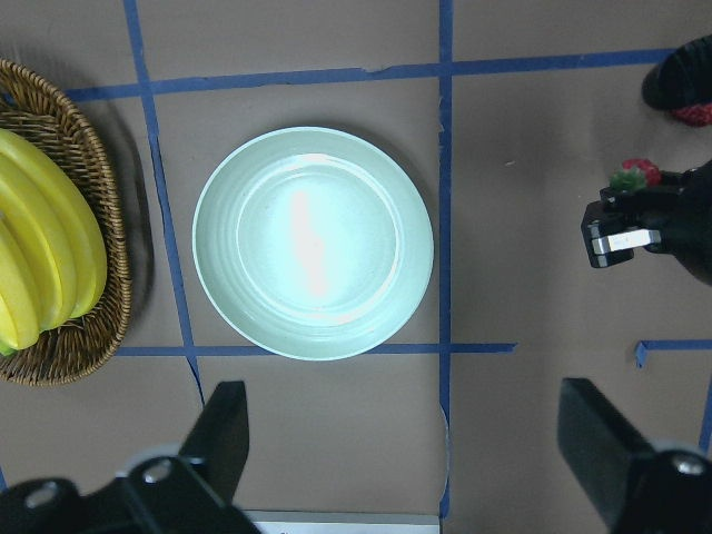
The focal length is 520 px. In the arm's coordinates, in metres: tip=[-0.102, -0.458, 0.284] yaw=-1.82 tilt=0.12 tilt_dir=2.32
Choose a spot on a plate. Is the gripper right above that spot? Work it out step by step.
Plate: pixel (313, 233)
Spot straight below the gripper: (407, 213)
Offset right in the picture ≈ -0.078 m
Offset up in the picture ≈ -0.018 m
Picture right, in the arm's axes = (cos(yaw), sin(yaw)) = (cos(-1.82), sin(-1.82)) = (-0.247, -0.969)
Picture up, in the arm's axes = (-sin(yaw), cos(yaw)) = (0.969, -0.247)
Move = offset right × picture right + offset up × picture up = -0.078 × (-0.247, -0.969) + (-0.018) × (0.969, -0.247) = (0.002, 0.080) m
Target = tip + move = (-0.102, -0.458) + (0.002, 0.080) = (-0.100, -0.378) m
Length of the move = √(0.002² + 0.080²) = 0.080 m
Lined up (within 0.02 m)? 0.080 ≥ 0.02, so no
